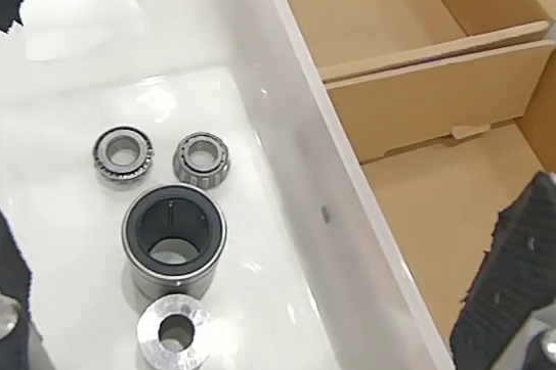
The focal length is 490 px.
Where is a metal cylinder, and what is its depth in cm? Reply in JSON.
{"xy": [175, 231], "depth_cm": 27.5}
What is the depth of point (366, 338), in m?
0.26
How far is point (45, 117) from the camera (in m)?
0.34
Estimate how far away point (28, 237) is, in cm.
30.2
